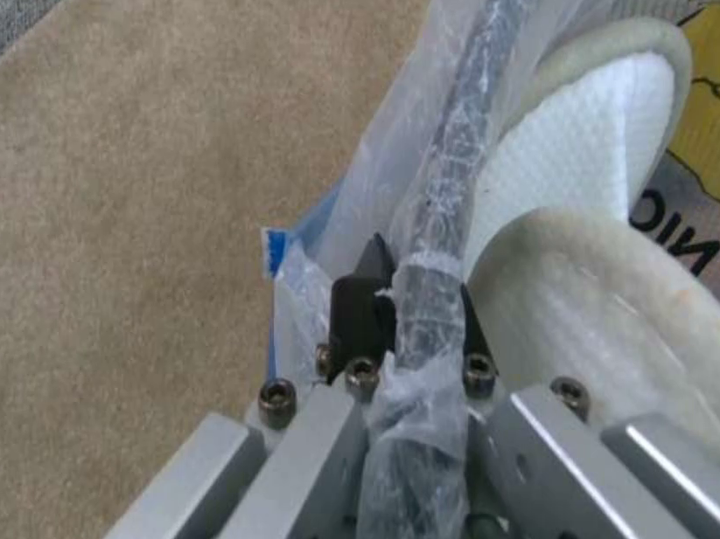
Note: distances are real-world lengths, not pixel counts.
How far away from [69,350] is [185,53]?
250 millimetres

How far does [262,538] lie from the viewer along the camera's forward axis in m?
0.062

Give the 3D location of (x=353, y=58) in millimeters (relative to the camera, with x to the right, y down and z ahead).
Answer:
(-7, -178, 485)

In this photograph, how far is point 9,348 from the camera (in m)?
0.334

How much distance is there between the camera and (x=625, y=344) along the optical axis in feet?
0.414

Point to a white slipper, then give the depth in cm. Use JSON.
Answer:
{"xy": [598, 155], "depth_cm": 15.2}

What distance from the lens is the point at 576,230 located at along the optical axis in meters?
0.140

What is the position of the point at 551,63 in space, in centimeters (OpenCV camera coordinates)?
(6.3, -5.1, 14.2)

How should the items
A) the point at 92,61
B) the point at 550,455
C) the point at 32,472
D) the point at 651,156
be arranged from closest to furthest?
1. the point at 550,455
2. the point at 651,156
3. the point at 32,472
4. the point at 92,61

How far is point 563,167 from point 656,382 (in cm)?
6.1

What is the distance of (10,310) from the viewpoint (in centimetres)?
34.2

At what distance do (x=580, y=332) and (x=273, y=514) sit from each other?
110mm

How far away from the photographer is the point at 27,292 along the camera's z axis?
1.144 feet

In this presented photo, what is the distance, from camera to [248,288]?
1.256 ft

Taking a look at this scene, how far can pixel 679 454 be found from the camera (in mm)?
75

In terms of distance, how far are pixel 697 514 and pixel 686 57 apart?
13.9 cm

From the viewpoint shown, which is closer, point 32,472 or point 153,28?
point 32,472

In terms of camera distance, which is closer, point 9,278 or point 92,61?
point 9,278
